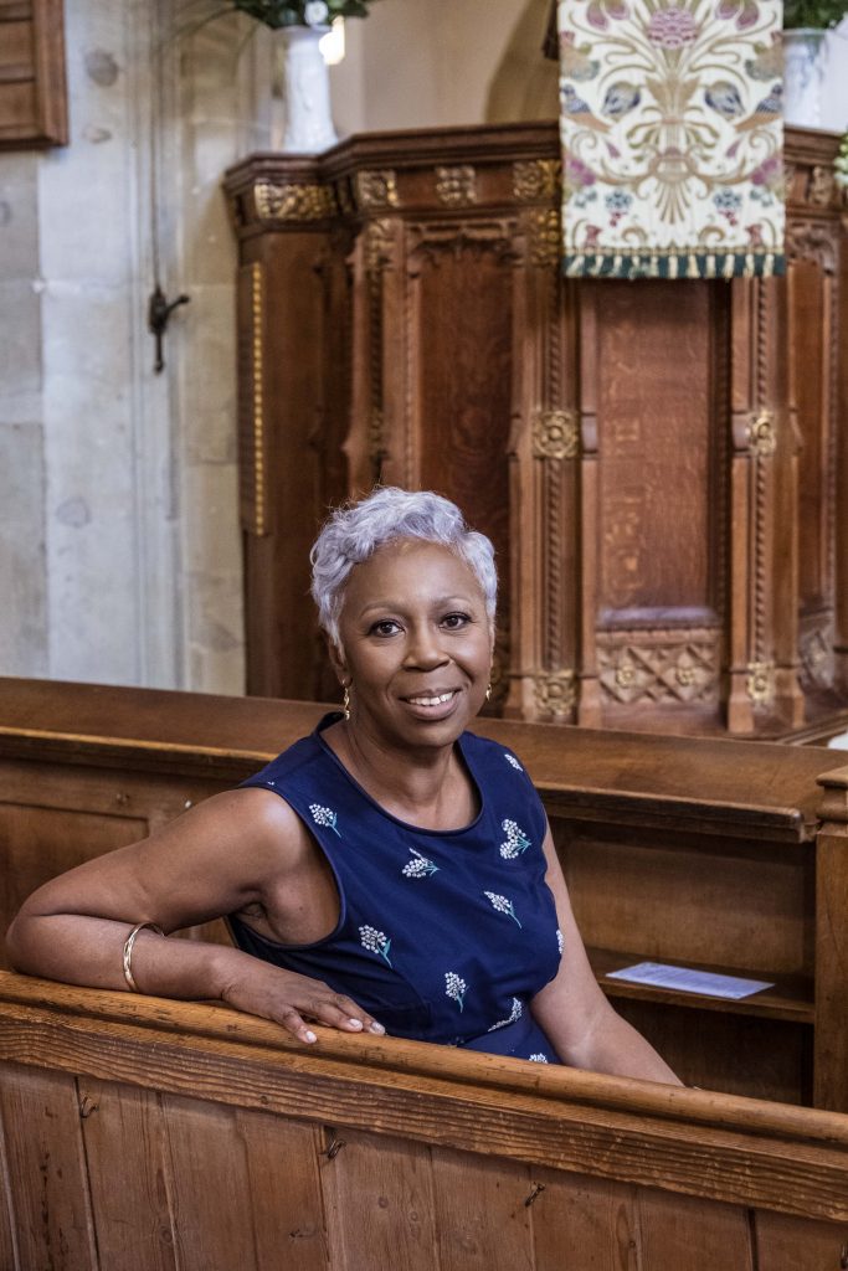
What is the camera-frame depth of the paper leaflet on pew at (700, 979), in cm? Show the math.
Edge pixels: (616, 970), (760, 993)
True span parallel to the image plane ≈ 23.0 cm
Span in the image = √((760 − 616)² + (993 − 970)²) = 146 px
Focal length ≈ 1720 px
Distance = focal length × true span / span in the image = 1720 × 23.0 / 146 = 271.0 cm
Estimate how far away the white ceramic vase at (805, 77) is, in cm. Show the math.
Edge pixels: (805, 27), (805, 127)
True span parallel to the image plane ≈ 32.6 cm
Span in the image = 127 − 27 = 100 px
Distance = focal length × true span / span in the image = 1720 × 32.6 / 100 = 560.7 cm
